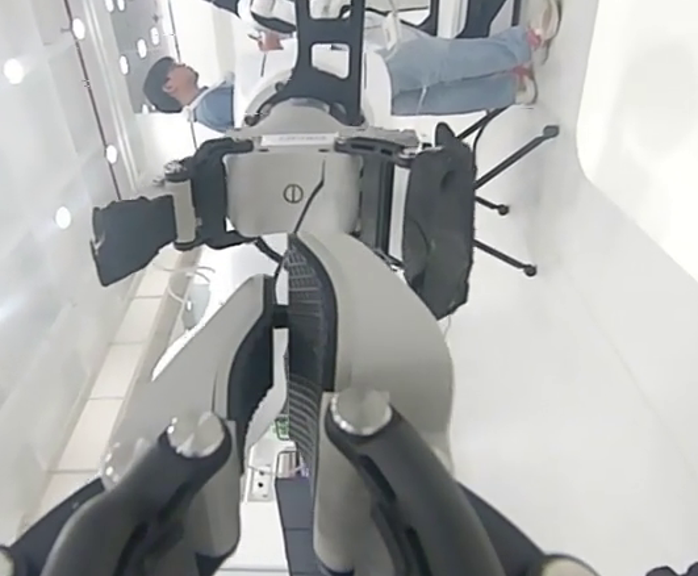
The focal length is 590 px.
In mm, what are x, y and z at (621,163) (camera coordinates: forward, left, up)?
(496, -212, 101)

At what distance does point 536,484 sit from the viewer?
2.790 meters

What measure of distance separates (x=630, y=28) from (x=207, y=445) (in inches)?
19.83

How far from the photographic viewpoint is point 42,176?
5166 mm

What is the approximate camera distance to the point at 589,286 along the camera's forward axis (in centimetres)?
220.4

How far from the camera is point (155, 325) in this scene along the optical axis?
590.3cm

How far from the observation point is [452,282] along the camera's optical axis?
0.691ft

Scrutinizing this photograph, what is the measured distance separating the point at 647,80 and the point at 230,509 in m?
0.469

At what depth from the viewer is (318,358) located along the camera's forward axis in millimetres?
105

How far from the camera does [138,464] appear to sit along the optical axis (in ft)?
0.260

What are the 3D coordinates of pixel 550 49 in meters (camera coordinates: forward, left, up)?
(2.430, -0.780, 0.960)

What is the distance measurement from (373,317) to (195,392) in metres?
0.032

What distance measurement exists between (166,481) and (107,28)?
7144mm

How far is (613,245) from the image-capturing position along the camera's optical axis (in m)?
2.031

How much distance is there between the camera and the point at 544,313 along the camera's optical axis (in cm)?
265.4

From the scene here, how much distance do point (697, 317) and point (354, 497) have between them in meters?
1.747

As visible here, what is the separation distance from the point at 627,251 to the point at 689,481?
0.673 metres

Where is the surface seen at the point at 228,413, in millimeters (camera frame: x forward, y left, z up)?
(93, 20, -20)
